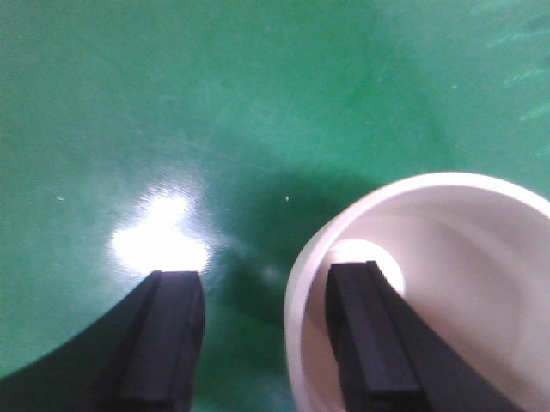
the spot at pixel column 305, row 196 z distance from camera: 209 millimeters
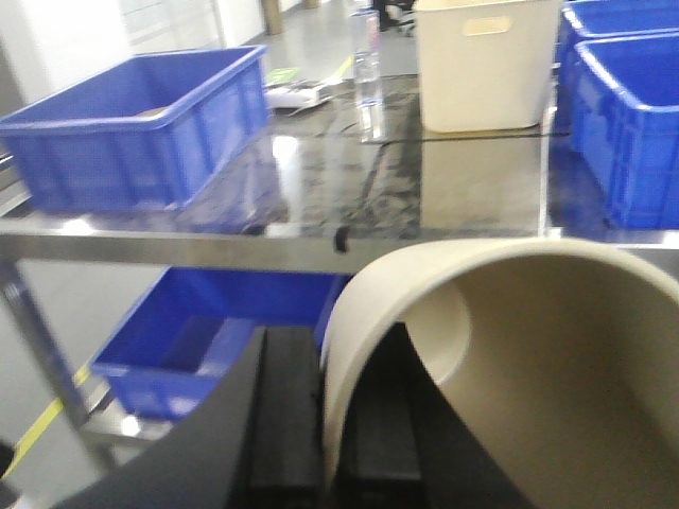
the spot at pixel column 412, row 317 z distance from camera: 184 millimeters
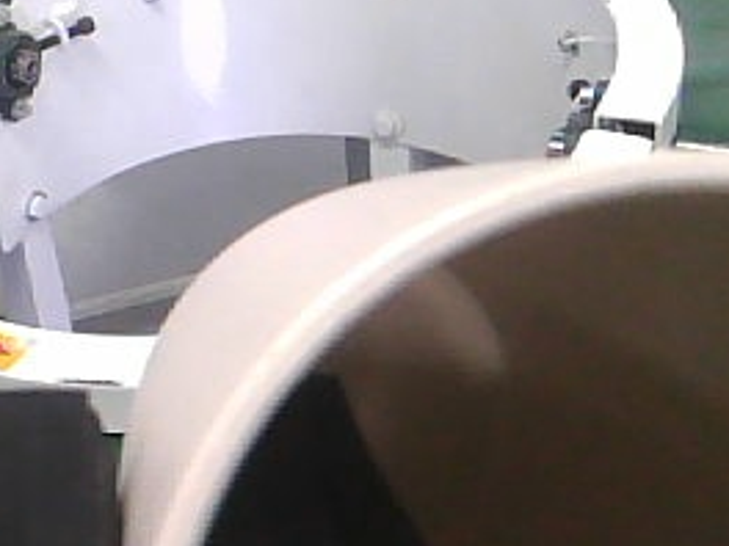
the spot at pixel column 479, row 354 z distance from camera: 178 millimeters
